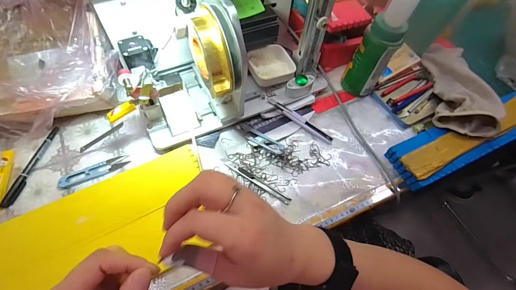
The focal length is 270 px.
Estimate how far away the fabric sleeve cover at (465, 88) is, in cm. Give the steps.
Edge pixels: (462, 48), (462, 134)
Physical size ≈ 16.9 cm
Size in pixels = 134 - 48 = 86 px
Distance from the camera = focal length * physical size / size in pixels = 270 * 16.9 / 86 = 53.1 cm
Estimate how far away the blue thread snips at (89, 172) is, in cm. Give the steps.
Edge pixels: (57, 187), (130, 161)
Physical size ≈ 12.2 cm
Size in pixels = sqrt((130 - 57)^2 + (187 - 161)^2) = 77 px
Distance from the camera = focal length * physical size / size in pixels = 270 * 12.2 / 77 = 42.8 cm
